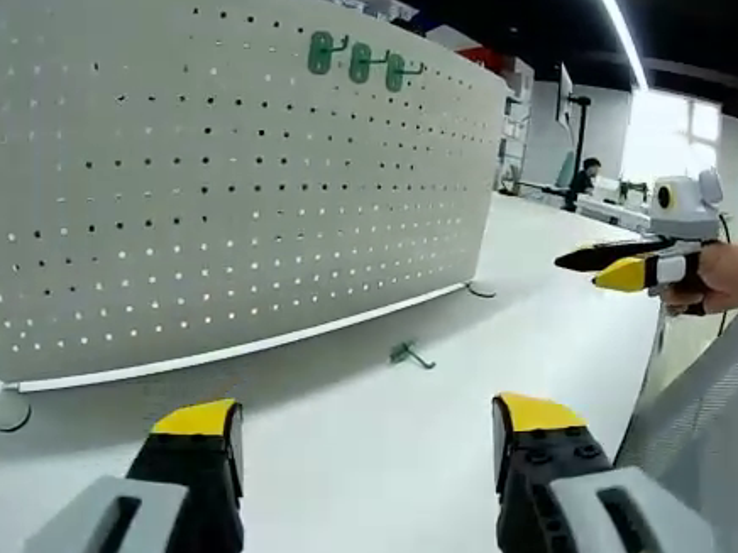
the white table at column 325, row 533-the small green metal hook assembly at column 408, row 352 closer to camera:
white table
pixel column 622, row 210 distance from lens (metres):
2.790
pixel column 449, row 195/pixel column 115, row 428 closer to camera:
pixel column 115, row 428
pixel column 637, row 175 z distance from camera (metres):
4.311
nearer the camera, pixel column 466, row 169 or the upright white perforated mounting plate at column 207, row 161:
upright white perforated mounting plate at column 207, row 161
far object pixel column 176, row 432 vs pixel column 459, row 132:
pixel column 459, row 132
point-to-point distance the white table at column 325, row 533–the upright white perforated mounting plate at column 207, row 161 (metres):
0.304
